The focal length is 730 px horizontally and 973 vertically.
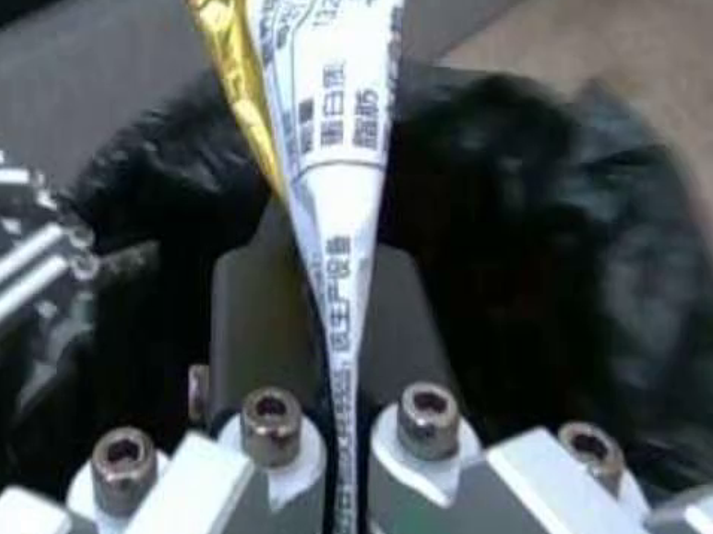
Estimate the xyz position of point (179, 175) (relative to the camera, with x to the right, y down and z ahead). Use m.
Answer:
(-0.065, -0.025, 0.258)

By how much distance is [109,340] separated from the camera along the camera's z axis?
0.838 ft

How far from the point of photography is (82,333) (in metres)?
0.244

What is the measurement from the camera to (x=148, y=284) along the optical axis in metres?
0.265

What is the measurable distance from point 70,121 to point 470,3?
1.496 feet

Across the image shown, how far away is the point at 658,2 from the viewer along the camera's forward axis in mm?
880

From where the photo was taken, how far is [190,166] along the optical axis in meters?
0.258

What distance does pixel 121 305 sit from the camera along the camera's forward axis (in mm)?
258

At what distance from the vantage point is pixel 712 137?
750mm

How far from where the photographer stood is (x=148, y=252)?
266mm

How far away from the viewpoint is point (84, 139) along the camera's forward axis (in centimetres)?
60.7

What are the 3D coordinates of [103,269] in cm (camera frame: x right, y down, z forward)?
(-9.2, 0.1, 25.4)

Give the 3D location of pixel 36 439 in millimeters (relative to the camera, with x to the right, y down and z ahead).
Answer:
(-111, 45, 238)
